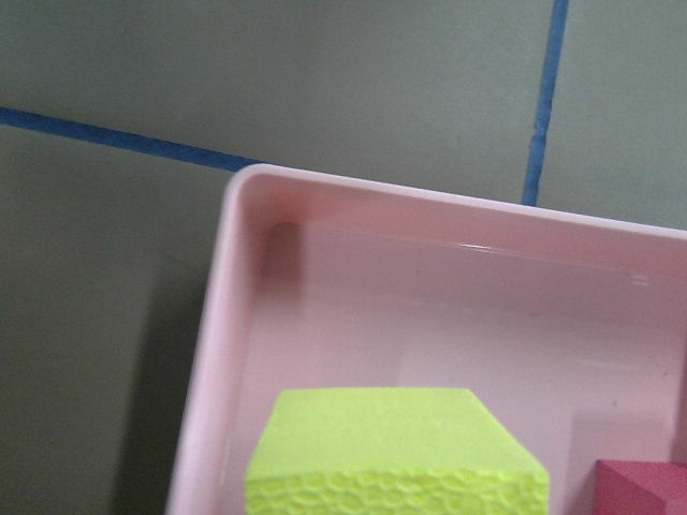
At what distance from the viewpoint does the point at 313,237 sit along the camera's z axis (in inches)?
11.99

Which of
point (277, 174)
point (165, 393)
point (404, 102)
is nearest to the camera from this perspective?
point (277, 174)

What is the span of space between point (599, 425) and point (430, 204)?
8.05 inches

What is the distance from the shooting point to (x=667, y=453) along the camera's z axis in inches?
12.57

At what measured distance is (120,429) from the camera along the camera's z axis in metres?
0.292

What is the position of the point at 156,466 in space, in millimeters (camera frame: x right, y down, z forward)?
(-110, 121, 293)

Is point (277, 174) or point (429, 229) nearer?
point (277, 174)

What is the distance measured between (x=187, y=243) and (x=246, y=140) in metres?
0.072

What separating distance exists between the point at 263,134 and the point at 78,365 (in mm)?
175

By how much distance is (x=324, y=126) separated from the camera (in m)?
0.310

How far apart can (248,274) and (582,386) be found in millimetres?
220

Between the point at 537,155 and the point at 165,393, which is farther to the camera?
the point at 537,155

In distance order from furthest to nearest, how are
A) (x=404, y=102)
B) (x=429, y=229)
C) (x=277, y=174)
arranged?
(x=404, y=102) → (x=429, y=229) → (x=277, y=174)

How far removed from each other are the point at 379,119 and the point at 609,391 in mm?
226

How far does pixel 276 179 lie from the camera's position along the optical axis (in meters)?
0.209

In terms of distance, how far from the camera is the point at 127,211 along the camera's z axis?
0.298 m

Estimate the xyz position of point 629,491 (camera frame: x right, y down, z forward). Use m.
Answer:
(0.164, 0.133, 0.285)

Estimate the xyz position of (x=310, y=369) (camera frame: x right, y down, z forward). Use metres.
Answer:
(-0.020, 0.066, 0.301)

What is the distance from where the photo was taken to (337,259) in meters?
0.305

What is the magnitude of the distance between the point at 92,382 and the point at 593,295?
0.311 meters

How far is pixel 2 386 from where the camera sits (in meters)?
0.288

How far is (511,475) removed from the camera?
0.156 meters

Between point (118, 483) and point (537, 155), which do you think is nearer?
point (118, 483)
